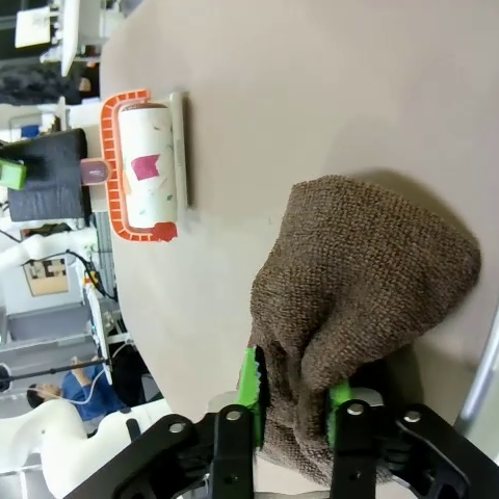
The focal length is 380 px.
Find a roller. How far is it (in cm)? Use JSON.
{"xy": [140, 127], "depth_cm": 28.5}
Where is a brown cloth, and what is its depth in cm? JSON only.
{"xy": [364, 270], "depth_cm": 11.1}
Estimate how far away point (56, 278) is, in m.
2.837
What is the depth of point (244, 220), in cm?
25.4
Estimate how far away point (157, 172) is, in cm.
30.2
